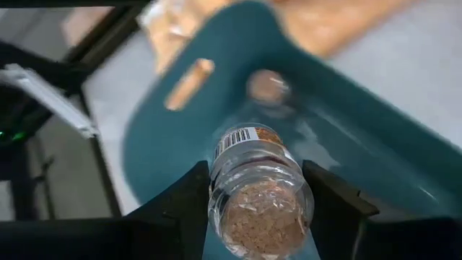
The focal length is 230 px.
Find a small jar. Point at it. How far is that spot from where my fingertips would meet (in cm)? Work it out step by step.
Where the fingertips would meet: at (257, 170), depth ≈ 10.9 cm
Small jar: at (262, 202), depth ≈ 7.4 cm
Forward = object depth - fingertip depth = 7.4 - 10.9 = -3.5 cm
Right of the fingertips ≈ -0.2 cm
Down from the fingertips ≈ 0.4 cm
Distance = √(forward² + right² + down²) = √((-3.5)² + (-0.2)² + 0.4²) = 3.5 cm
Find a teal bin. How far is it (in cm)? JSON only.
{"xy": [347, 132], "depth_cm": 24.8}
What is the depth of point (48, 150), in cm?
45.7
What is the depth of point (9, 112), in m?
0.49
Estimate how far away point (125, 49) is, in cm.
41.3
